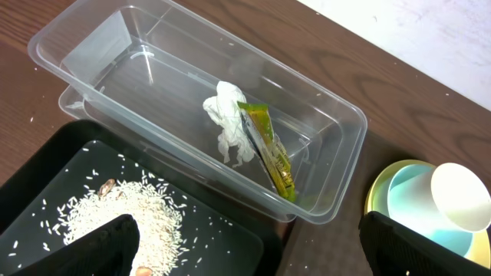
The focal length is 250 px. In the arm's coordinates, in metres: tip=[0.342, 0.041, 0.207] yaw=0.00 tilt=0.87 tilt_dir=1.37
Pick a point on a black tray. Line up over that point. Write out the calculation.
Black tray: at (229, 238)
Spot straight below the gripper: (203, 235)
Gap right in the picture ≈ 0.031 m
Gap up in the picture ≈ -0.002 m
Picture right, in the arm's axes = (cos(yaw), sin(yaw)) = (cos(0.00), sin(0.00)) = (1.000, 0.000)
Picture up, in the arm's axes = (-sin(yaw), cos(yaw)) = (0.000, 1.000)
Move = gap right · picture right + gap up · picture up = 0.031 · (1.000, 0.000) + (-0.002) · (0.000, 1.000) = (0.031, -0.002) m
Target = tip + move = (0.342, 0.041) + (0.031, -0.002) = (0.373, 0.039) m
Length of the move = √(0.031² + (-0.002)²) = 0.031 m
Lined up before the move (within 0.02 m)? 0.031 ≥ 0.02, so no
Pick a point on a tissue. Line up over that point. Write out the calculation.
Tissue: at (226, 126)
Spot straight below the gripper: (203, 235)
Gap right in the picture ≈ 0.016 m
Gap up in the picture ≈ 0.126 m
Picture right, in the arm's axes = (cos(yaw), sin(yaw)) = (cos(0.00), sin(0.00)) = (1.000, 0.000)
Picture up, in the arm's axes = (-sin(yaw), cos(yaw)) = (0.000, 1.000)
Move = gap right · picture right + gap up · picture up = 0.016 · (1.000, 0.000) + 0.126 · (0.000, 1.000) = (0.016, 0.126) m
Target = tip + move = (0.342, 0.041) + (0.016, 0.126) = (0.358, 0.167) m
Length of the move = √(0.016² + 0.126²) = 0.127 m
Lined up before the move (within 0.02 m)? 0.127 ≥ 0.02, so no
